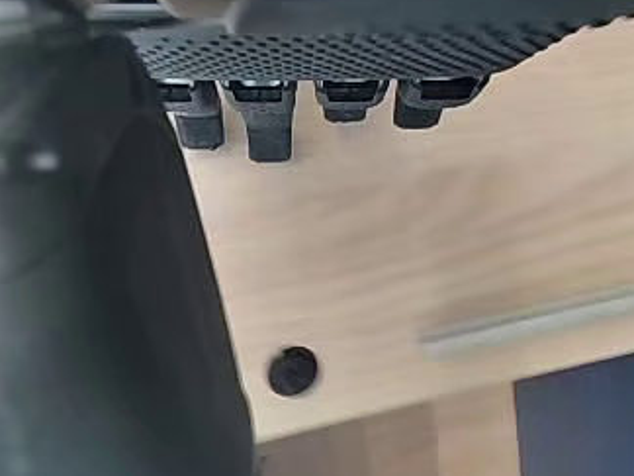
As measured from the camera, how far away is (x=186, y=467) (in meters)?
0.062

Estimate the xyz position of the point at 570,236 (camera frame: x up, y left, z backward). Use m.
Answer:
(0.001, -0.106, -0.248)

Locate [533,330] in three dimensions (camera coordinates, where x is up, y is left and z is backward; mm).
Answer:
(-39, -91, -249)

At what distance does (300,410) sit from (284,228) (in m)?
0.078

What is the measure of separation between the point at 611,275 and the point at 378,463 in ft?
1.598

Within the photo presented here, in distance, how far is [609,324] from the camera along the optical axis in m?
0.260

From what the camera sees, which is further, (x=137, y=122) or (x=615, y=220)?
(x=615, y=220)

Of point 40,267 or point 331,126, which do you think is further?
point 331,126

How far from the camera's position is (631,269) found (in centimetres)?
25.6

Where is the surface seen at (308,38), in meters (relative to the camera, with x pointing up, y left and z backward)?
(0.023, 0.001, -0.070)

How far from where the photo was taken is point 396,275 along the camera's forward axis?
0.240 metres

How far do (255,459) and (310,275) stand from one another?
0.159 m

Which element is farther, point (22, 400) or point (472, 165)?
point (472, 165)

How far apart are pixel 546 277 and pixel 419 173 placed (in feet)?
0.242

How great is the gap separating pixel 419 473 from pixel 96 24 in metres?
0.702

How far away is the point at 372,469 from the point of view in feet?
2.208

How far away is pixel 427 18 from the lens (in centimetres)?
6.6

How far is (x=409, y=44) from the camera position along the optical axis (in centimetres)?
7.5

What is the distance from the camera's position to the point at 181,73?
0.284 ft

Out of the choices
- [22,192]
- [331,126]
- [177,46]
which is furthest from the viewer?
[331,126]

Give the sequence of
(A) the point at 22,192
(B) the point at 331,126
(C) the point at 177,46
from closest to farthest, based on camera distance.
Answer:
(A) the point at 22,192 → (C) the point at 177,46 → (B) the point at 331,126

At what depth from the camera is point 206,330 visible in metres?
0.065

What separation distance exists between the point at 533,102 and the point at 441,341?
0.103 meters
